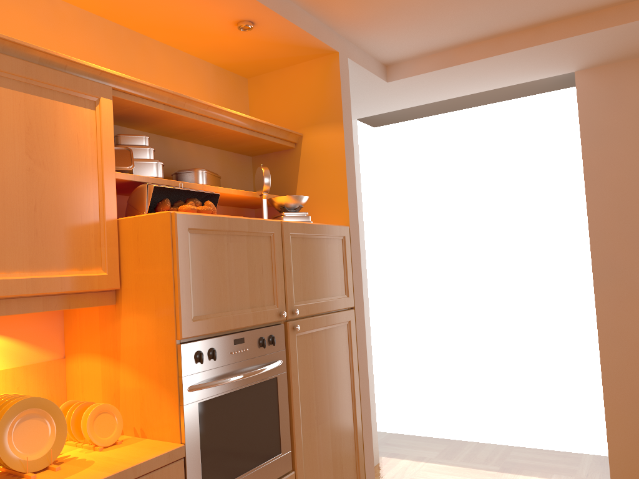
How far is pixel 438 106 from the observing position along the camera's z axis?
14.2 feet

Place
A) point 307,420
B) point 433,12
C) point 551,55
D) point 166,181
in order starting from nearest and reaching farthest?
point 166,181, point 307,420, point 433,12, point 551,55

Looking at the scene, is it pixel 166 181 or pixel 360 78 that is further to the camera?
pixel 360 78

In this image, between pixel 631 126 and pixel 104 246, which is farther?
pixel 631 126

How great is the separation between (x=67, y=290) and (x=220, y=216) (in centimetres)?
56

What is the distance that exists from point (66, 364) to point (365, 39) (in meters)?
2.15

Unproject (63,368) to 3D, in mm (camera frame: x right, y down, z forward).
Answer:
(-950, 478, 2053)

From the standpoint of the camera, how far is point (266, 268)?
2.20 m

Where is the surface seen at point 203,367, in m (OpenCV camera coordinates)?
(-0.39, 0.43, 1.85)

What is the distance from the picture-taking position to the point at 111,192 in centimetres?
190

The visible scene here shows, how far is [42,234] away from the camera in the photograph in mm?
1689

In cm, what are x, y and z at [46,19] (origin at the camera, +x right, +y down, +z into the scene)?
(-104, -84, 211)

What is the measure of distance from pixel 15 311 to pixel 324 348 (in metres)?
1.32

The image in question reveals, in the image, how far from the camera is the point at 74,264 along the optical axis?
5.81 ft

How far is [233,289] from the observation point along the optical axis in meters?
2.02

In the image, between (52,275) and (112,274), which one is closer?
(52,275)

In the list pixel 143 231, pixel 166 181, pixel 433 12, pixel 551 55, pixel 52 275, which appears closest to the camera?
pixel 52 275

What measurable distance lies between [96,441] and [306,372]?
2.99ft

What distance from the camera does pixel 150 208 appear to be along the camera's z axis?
82.9 inches

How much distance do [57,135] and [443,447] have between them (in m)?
3.83

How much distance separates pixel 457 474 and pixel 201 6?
338cm

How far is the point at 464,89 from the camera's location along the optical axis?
3609 mm

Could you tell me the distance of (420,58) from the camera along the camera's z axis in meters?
3.28
